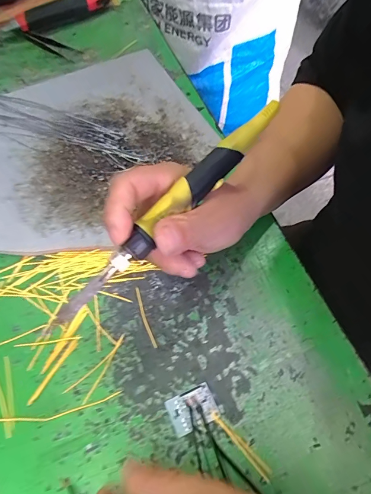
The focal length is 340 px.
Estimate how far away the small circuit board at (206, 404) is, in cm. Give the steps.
Endpoints: (170, 421), (214, 399)
Actual span ≈ 3.5 cm
Span in pixels = √((214 − 170)² + (421 − 399)²) = 49 px
Distance = focal length × actual span / span in pixels = 340 × 3.5 / 49 = 24.3 cm
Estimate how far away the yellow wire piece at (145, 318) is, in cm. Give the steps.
Endpoints: (135, 287), (155, 348)
Actual span ≈ 5.2 cm
Span in pixels = √((155 − 135)² + (348 − 287)²) = 64 px
Distance = focal length × actual span / span in pixels = 340 × 5.2 / 64 = 27.6 cm
